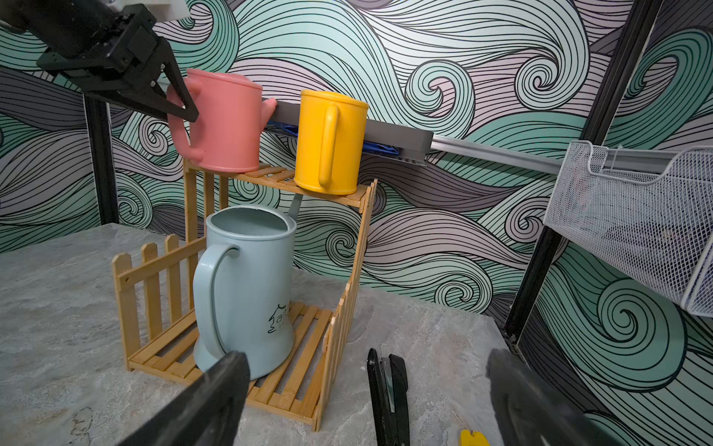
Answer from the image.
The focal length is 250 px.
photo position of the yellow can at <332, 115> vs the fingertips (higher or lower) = Higher.
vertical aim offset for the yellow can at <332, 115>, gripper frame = 59 millimetres up.
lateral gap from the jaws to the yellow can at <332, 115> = 38 millimetres to the left.
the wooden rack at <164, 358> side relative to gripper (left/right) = Left.
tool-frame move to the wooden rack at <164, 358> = 292 millimetres to the left, 243 millimetres down, 177 millimetres forward.
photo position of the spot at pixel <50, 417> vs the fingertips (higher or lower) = Lower.
